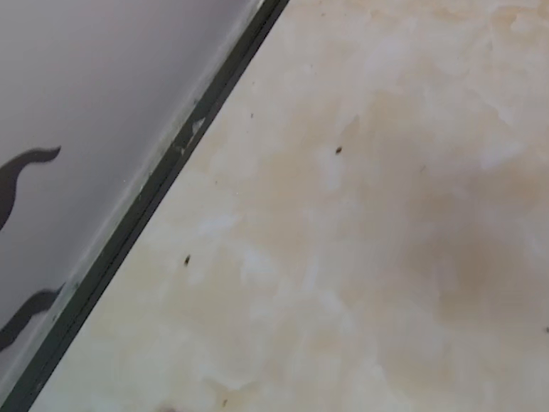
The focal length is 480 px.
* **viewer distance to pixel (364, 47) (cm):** 27
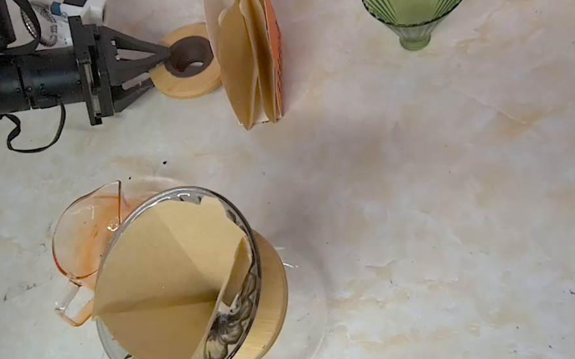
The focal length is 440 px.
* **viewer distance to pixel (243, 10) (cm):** 41
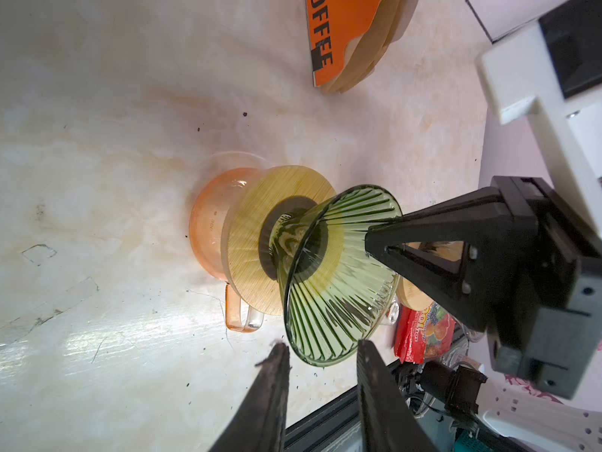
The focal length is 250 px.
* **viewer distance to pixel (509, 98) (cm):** 9
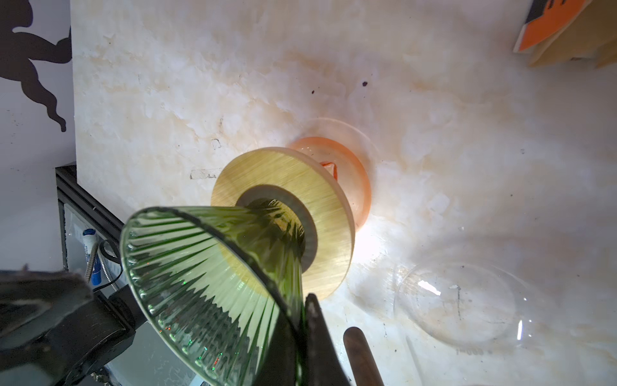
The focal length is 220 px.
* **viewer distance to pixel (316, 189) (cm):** 12
